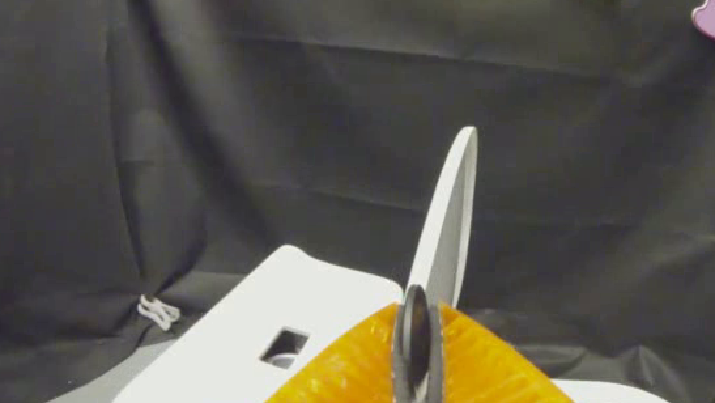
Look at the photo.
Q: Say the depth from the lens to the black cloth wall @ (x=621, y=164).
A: 822 millimeters
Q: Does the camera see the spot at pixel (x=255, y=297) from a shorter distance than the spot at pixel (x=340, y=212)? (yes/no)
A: yes
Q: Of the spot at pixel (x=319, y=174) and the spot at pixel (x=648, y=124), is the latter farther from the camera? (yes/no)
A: no
